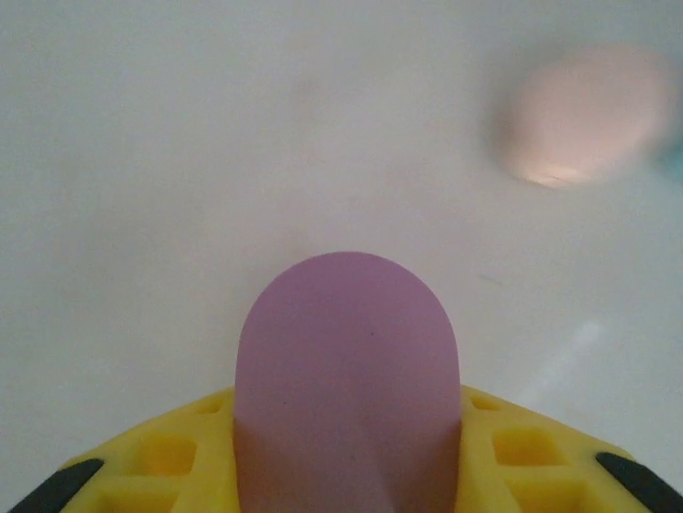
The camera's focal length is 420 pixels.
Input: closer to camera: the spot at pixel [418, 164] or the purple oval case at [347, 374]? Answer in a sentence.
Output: The spot at pixel [418, 164] and the purple oval case at [347, 374] differ in depth, and the closer of them is the purple oval case at [347, 374].
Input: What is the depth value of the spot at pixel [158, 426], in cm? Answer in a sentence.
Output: From where the picture was taken, the spot at pixel [158, 426] is about 7.2 centimeters away.
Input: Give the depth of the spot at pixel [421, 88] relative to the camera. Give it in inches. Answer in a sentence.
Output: The range from the camera to the spot at pixel [421, 88] is 6.3 inches.
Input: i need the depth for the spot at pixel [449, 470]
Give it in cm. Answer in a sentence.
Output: In this image, the depth of the spot at pixel [449, 470] is roughly 6.9 centimeters.
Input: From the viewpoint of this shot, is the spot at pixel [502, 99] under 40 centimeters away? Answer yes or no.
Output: Yes
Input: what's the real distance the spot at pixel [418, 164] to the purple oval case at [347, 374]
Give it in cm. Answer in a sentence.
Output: The real-world distance between the spot at pixel [418, 164] and the purple oval case at [347, 374] is approximately 10.7 centimeters.
